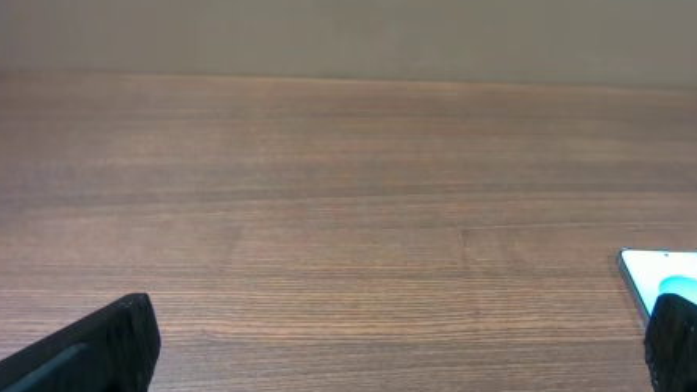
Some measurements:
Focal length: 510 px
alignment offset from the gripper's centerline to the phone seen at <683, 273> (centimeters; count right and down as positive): +19.1, +16.4
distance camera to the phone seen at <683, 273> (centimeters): 34.9
